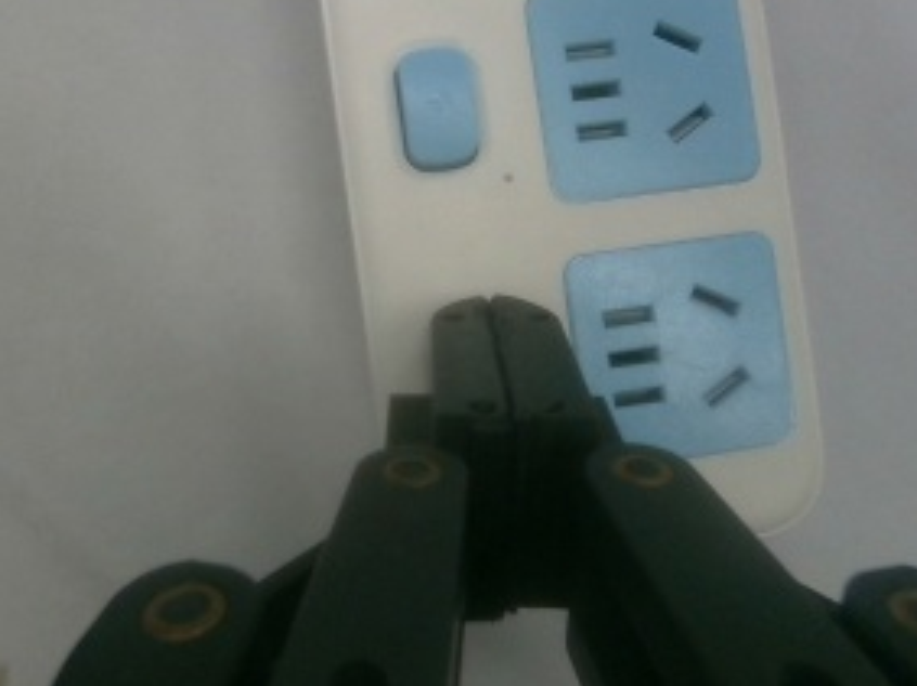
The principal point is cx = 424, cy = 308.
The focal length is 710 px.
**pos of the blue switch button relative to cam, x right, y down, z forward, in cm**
[0.2, -3.0, 10.7]

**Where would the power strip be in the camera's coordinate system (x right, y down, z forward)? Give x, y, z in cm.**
[-0.7, -2.2, 10.8]

